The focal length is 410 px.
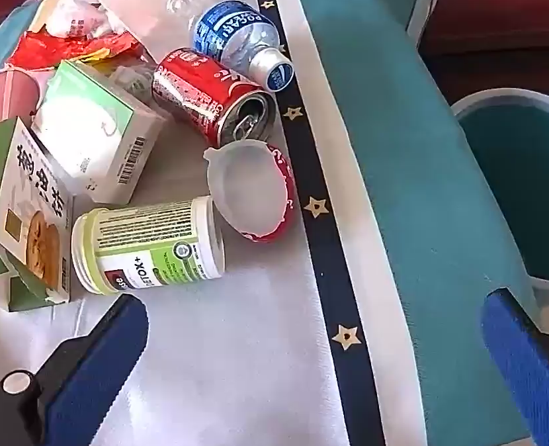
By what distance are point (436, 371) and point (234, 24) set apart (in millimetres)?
291

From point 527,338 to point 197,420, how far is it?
197mm

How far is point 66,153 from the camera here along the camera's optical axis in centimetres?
29.5

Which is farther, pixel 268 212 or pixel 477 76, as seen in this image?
pixel 477 76

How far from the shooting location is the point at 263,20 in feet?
1.018

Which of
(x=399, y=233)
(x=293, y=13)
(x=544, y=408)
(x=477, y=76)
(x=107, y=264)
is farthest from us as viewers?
(x=477, y=76)

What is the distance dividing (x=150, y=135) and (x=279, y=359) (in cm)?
17.6

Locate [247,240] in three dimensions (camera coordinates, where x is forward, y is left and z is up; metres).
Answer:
(0.272, 0.018, -0.012)

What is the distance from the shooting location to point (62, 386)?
0.073 meters

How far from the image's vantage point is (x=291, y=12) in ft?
1.314

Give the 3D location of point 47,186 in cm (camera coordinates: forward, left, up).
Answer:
(27.3, 17.1, 2.3)

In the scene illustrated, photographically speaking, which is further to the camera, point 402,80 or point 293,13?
point 293,13

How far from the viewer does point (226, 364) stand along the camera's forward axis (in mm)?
234

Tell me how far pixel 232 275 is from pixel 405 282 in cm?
10.9

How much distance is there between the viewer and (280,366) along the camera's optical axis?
229 millimetres

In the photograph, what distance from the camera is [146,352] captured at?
24.4 centimetres

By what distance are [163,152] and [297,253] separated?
5.66 inches

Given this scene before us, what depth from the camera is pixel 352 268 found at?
252 millimetres

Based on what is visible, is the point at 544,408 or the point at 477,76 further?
the point at 477,76

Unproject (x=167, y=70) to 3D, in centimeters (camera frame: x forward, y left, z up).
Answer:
(29.4, 8.6, 11.6)

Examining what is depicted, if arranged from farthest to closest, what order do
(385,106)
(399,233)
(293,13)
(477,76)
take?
(477,76), (293,13), (385,106), (399,233)

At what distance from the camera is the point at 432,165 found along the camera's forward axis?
0.278m

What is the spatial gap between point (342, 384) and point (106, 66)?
34.5cm
